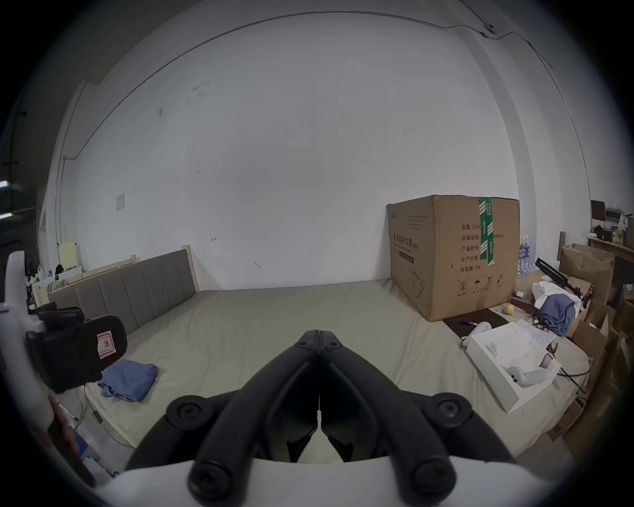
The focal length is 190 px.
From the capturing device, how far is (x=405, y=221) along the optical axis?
88.9 centimetres

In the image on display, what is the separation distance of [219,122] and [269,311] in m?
1.454

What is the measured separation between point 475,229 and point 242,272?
4.658 feet

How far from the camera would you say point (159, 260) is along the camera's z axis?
3.181 ft

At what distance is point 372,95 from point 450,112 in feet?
2.191

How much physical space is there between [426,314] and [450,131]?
136.8 centimetres

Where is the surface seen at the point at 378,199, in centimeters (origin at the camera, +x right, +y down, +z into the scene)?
(41.1, -36.2, 117.1)

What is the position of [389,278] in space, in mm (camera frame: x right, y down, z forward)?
(515, 174, 1257)

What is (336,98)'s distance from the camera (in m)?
1.047

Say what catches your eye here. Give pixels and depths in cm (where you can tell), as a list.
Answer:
- white tray (510, 362)
- olive-green bed sheet (274, 316): 86.4 cm
- crumpled blue shirt (129, 377)

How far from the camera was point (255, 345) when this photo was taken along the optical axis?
2.097 ft

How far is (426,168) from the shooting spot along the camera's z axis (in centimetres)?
109.3

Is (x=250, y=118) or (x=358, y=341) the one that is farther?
(x=250, y=118)

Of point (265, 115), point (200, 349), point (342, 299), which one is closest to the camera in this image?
point (200, 349)

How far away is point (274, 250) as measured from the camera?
1280 mm

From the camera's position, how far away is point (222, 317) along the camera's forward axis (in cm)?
86.8

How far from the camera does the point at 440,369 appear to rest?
39.7 centimetres

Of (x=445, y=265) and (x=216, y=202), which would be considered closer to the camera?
(x=445, y=265)
